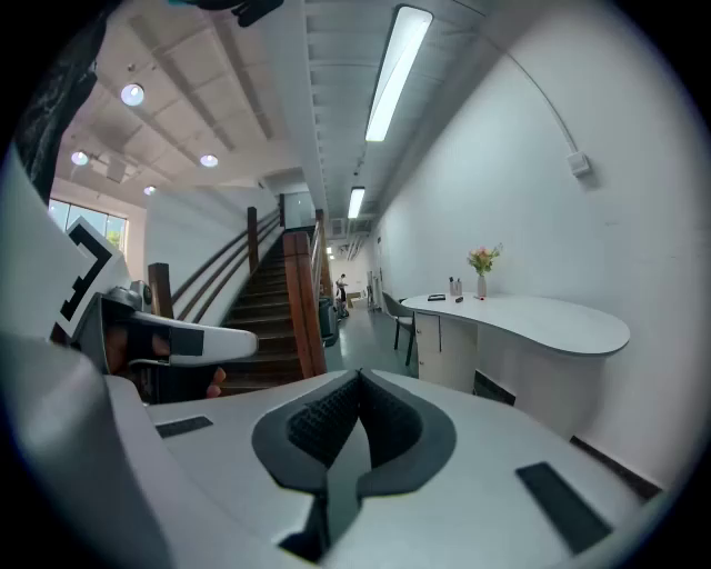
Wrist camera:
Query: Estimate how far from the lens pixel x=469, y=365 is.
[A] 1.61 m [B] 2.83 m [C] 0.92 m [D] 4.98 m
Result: [C] 0.92 m
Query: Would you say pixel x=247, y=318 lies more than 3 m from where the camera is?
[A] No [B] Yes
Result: [A] No
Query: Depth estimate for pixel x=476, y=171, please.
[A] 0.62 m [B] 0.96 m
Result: [B] 0.96 m
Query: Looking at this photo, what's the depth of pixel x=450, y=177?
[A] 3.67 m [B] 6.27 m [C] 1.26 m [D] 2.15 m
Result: [C] 1.26 m
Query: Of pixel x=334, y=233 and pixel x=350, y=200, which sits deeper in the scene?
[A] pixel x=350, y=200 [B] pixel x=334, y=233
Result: [B] pixel x=334, y=233
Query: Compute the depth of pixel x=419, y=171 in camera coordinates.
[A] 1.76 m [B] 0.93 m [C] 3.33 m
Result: [A] 1.76 m
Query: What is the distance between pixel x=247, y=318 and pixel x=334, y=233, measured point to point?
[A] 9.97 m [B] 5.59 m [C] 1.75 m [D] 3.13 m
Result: [D] 3.13 m
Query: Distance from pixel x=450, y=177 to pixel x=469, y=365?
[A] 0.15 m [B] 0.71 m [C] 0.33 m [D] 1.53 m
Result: [D] 1.53 m
